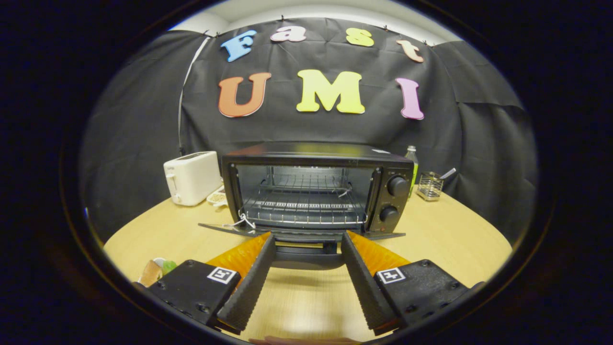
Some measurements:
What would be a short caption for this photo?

Robot gripper facing an open oven

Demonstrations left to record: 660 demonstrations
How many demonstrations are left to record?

There are 660 demonstrations left to record.

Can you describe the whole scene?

A gripper with two black and orange fingers reaches toward a black toaster oven with its door open on a light wooden table. A white appliance sits to the left, and a bottle and a small container stand to the right. Behind them, colorful letters hang on a black curtain.

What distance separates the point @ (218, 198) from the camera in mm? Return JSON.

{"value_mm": 448}

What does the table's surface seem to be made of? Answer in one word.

Wood

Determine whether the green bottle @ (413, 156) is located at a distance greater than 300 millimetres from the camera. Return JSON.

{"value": true}

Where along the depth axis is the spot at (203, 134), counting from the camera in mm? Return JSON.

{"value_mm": 700}

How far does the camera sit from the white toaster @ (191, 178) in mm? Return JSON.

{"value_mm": 376}

